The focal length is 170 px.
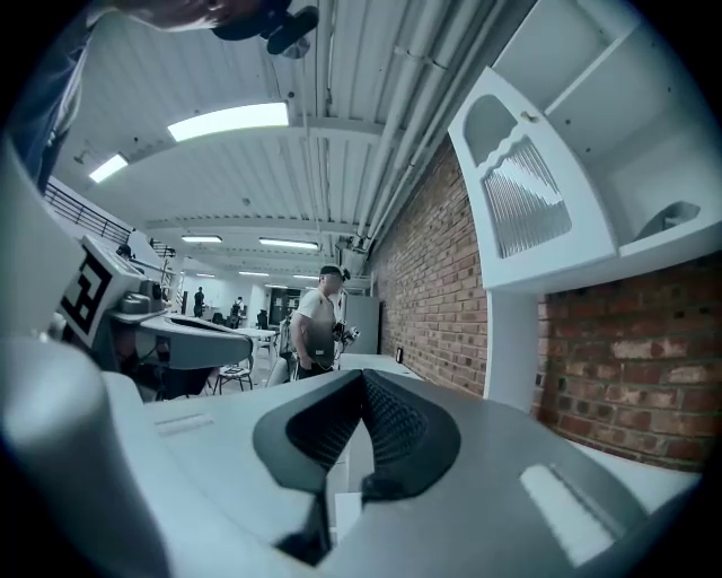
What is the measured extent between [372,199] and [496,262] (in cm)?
176.4

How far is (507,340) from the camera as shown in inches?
13.83

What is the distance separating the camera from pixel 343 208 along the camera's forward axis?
8.506 feet

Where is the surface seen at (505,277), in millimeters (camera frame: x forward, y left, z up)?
(311, -313, 18)

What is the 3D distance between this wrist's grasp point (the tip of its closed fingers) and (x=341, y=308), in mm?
2316

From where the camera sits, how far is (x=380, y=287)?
2679 millimetres

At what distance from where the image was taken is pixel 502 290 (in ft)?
1.163

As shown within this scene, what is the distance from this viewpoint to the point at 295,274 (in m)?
4.288

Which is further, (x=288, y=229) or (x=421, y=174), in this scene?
(x=288, y=229)

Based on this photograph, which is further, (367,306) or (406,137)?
(367,306)

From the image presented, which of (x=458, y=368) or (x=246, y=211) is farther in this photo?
(x=246, y=211)

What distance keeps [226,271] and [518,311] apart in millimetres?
5513

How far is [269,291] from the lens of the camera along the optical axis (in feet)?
13.860

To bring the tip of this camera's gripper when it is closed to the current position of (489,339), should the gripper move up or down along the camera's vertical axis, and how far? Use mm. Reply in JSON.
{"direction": "down", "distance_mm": 80}

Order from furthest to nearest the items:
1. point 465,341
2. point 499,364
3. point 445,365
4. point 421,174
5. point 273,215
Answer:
point 273,215, point 421,174, point 445,365, point 465,341, point 499,364

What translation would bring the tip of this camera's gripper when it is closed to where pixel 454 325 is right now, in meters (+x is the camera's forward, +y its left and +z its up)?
(0.801, -0.531, -0.182)

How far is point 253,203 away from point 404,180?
2.477 meters

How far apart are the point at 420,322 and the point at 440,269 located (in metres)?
0.469

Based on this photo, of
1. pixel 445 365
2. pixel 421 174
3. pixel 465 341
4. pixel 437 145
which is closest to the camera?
pixel 465 341

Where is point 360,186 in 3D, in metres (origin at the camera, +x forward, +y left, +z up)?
(2.099, 0.045, 1.322)

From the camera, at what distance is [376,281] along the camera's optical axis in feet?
9.784

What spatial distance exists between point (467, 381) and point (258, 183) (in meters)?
3.053

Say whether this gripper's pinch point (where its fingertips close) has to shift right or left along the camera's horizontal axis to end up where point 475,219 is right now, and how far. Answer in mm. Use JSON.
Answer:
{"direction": "right", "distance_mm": 315}

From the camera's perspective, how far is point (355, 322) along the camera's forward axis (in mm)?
2318

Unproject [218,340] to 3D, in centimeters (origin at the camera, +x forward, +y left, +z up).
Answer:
(11.5, 12.3, -4.7)

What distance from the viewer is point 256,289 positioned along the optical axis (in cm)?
418.2

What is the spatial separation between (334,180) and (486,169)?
6.822 ft
